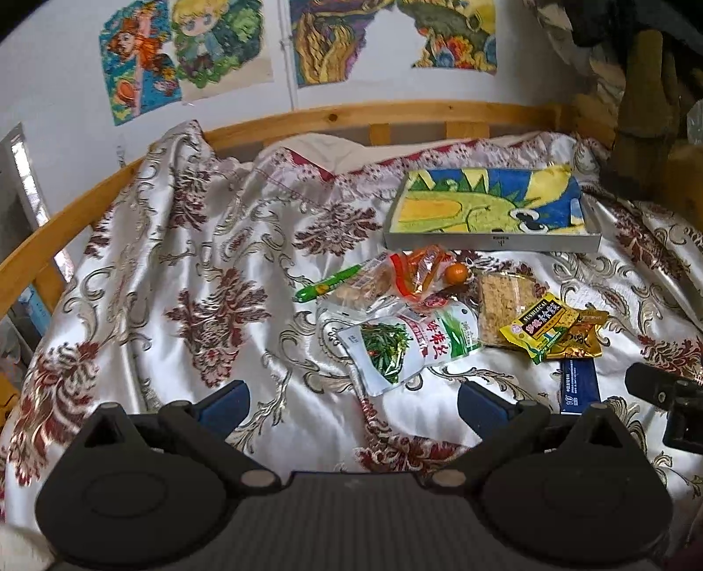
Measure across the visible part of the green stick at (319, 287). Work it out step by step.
Physical size ~ 10.0 cm
Edge pixels: (296, 298), (359, 271)
Size in the image = sqrt((359 - 296)**2 + (298 - 271)**2) = 69 px
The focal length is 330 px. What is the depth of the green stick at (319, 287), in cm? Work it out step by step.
Depth = focal length * physical size / size in the image = 330 * 10.0 / 69 = 47.8 cm
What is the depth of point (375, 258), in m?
0.472
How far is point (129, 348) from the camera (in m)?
0.261
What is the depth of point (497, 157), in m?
0.627
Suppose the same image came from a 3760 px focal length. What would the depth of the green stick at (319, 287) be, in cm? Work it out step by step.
Depth = focal length * physical size / size in the image = 3760 * 10.0 / 69 = 544.9 cm
